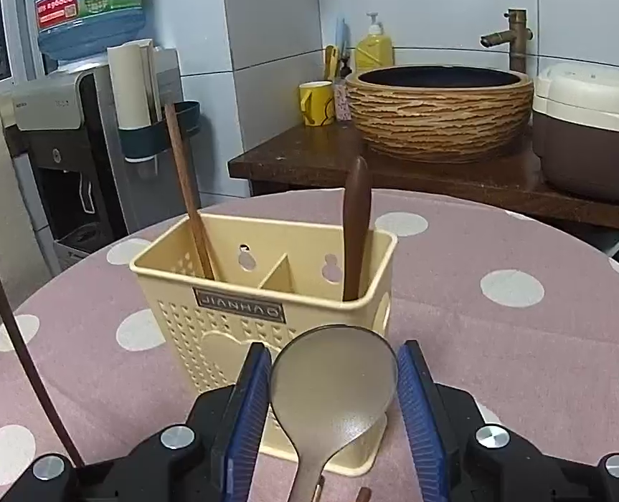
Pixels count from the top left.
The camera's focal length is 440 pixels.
[request] Distance of point x=427, y=274 from the lens (metres)? No need to be exact. Reply in plain English.
[reply] Looks like 0.47 meters.
[request] distance camera point x=191, y=457
In metres, please. No need to be exact. Reply in plain English.
[reply] About 0.07 meters from the camera.
[request] Is distance camera to point x=166, y=18 smaller than 0.4 meters? (Y/N)
[reply] N
[request] Not the pixel distance, the real one: how far is point x=280, y=282 from point x=398, y=114 (metres)? No need to be exact. Reply in plain English.
[reply] It comes to 0.54 meters.
[request] If I'm looking through this camera, how far away is point x=219, y=351 (metres)? No need to be exact. Reply in plain English.
[reply] Looks like 0.25 meters.
[request] Identify whichever of point x=280, y=282 and point x=398, y=114 lies farther from the camera. Reply in plain English.
[reply] Point x=398, y=114 is more distant.
